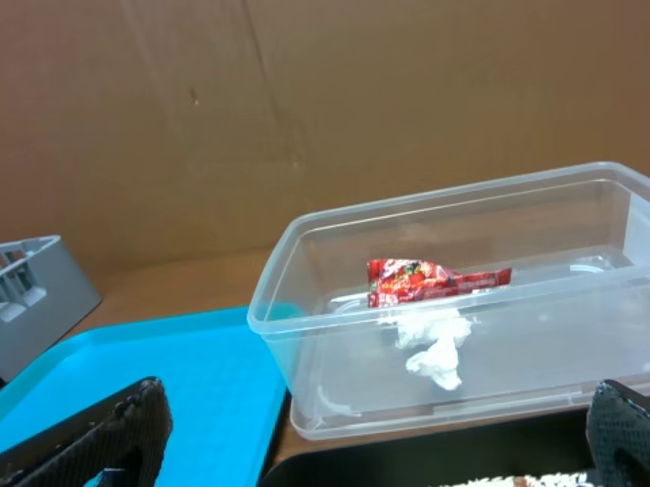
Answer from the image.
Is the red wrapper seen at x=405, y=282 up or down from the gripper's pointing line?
down
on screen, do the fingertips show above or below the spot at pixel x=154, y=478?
above
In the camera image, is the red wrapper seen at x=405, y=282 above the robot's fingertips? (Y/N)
Y
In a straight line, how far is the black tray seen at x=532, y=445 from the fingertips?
~20.1 cm
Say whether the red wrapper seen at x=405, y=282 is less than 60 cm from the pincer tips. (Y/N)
Y
